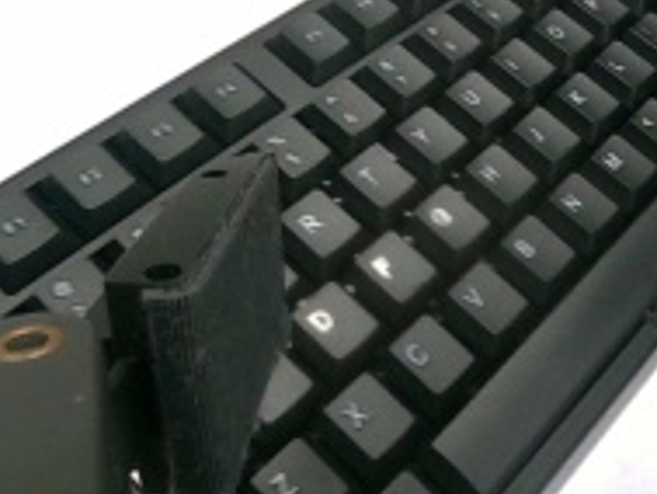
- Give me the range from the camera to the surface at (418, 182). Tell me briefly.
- Its depth is about 17.6cm.
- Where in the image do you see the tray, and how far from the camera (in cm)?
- I can't spot any tray.
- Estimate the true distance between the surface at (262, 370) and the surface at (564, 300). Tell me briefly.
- Roughly 8.8cm in a straight line.
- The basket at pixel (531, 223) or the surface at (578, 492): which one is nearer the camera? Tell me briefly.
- I can't see the basket here.
